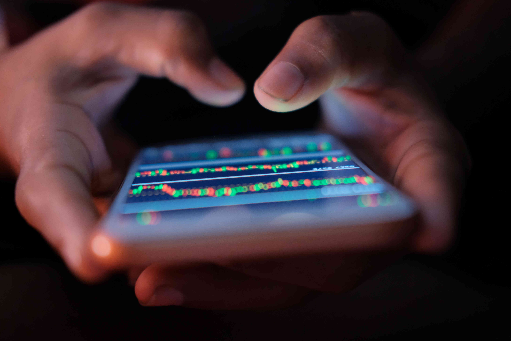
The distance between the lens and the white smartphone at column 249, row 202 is 3.4 inches.
